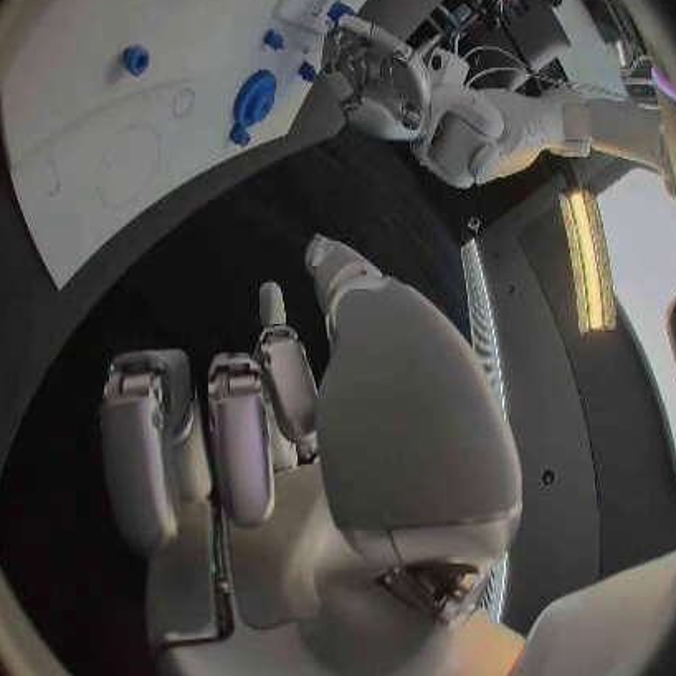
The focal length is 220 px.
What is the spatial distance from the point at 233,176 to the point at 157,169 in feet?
0.609

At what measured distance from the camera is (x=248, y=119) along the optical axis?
0.197 meters

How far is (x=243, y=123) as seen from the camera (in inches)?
7.73

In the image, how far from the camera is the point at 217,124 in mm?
176

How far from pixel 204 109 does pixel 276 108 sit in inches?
5.78

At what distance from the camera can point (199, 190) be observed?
0.248 m

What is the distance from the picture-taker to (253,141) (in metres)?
0.270

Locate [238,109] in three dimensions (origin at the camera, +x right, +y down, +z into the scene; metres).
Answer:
(-0.107, -0.198, 0.179)

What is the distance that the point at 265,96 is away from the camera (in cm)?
18.5

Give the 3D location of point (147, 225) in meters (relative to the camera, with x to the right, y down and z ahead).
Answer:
(-0.219, -0.103, 0.188)

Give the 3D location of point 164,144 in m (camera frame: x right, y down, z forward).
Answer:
(-0.153, -0.136, 0.131)

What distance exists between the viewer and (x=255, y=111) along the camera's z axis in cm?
19.0

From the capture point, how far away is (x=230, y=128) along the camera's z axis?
0.657 ft

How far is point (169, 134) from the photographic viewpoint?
0.128 metres
